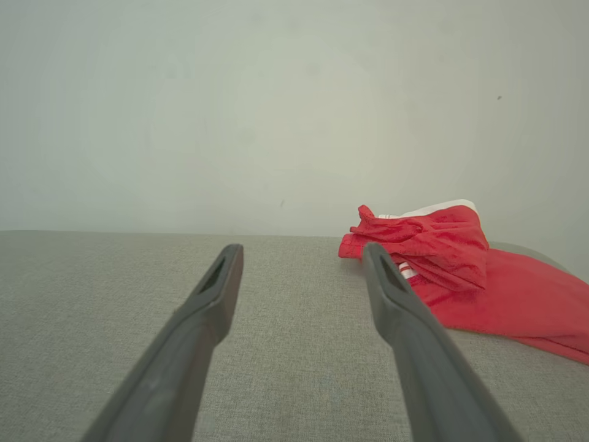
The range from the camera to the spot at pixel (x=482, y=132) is 20.2 inches.
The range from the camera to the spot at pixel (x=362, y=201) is 23.4 inches.
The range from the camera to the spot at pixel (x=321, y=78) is 20.0 inches.
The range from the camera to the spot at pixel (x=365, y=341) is 10.7 inches.
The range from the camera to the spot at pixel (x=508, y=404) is 8.4 inches.
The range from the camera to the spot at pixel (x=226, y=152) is 23.0 inches.
